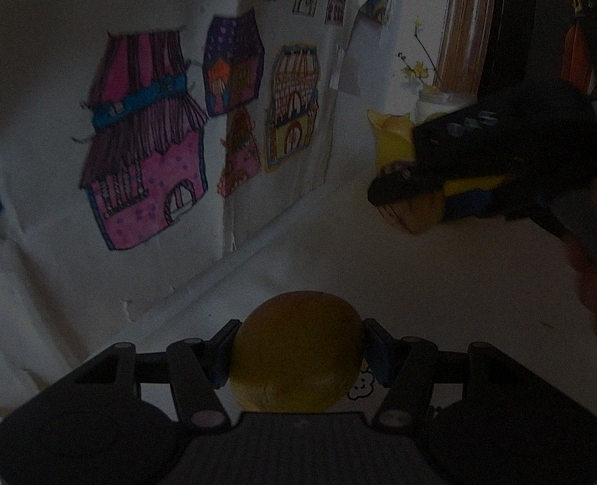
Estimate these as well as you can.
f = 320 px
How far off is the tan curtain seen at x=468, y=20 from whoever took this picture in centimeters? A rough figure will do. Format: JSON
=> {"value_cm": 35}
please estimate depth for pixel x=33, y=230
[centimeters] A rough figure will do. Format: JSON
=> {"value_cm": 10}
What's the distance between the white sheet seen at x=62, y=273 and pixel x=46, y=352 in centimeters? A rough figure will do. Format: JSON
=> {"value_cm": 4}
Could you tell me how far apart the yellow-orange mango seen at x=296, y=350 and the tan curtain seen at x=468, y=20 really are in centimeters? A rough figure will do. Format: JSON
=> {"value_cm": 53}
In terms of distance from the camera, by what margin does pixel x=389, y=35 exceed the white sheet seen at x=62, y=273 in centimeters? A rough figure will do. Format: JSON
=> {"value_cm": 25}
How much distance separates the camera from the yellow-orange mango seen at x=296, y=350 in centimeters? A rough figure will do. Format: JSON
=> {"value_cm": 10}
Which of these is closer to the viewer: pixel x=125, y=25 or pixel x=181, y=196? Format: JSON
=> {"value": "pixel x=125, y=25"}
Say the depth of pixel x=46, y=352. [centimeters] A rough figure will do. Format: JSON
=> {"value_cm": 11}
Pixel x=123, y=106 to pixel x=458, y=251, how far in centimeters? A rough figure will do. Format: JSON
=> {"value_cm": 35}
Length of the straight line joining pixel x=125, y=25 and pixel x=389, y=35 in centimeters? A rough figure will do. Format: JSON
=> {"value_cm": 40}
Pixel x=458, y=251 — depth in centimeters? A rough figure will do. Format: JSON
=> {"value_cm": 34}
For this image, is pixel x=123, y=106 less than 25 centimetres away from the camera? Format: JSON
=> {"value": true}
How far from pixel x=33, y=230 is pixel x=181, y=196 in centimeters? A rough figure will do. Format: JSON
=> {"value_cm": 9}
